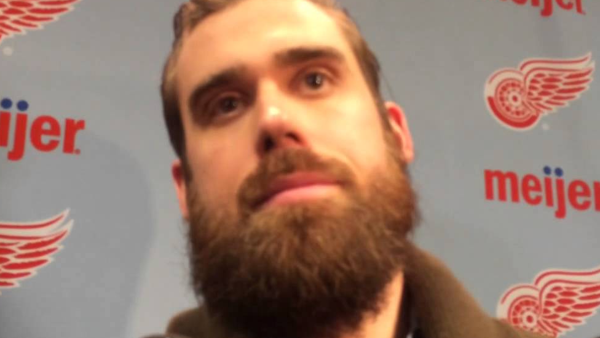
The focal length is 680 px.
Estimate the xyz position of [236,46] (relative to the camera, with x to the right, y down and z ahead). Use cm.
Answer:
(-6, -12, 67)

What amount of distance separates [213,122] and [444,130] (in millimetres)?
515

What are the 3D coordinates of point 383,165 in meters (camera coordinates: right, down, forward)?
(0.08, 0.00, 0.67)

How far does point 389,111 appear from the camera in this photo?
2.51 feet

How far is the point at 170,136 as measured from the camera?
76 centimetres

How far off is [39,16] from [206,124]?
46cm

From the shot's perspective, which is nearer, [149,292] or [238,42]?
[238,42]

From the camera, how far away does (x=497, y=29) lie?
3.80 feet

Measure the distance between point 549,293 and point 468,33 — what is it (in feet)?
1.43

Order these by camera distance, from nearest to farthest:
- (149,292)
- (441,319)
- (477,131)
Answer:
1. (441,319)
2. (149,292)
3. (477,131)

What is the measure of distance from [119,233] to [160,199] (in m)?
0.07

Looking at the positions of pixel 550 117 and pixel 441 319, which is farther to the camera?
pixel 550 117

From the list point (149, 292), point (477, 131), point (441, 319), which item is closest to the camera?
point (441, 319)

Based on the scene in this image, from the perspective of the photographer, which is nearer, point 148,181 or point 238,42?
point 238,42

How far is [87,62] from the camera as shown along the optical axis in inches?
38.9

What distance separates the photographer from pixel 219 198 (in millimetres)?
637

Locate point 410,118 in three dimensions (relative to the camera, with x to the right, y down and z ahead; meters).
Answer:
(0.17, -0.08, 1.07)

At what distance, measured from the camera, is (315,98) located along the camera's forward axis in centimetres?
66

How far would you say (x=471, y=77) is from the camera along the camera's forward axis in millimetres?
1121

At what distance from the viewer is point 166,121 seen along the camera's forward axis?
767 millimetres

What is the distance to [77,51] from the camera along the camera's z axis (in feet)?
3.24

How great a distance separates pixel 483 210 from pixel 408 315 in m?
0.41
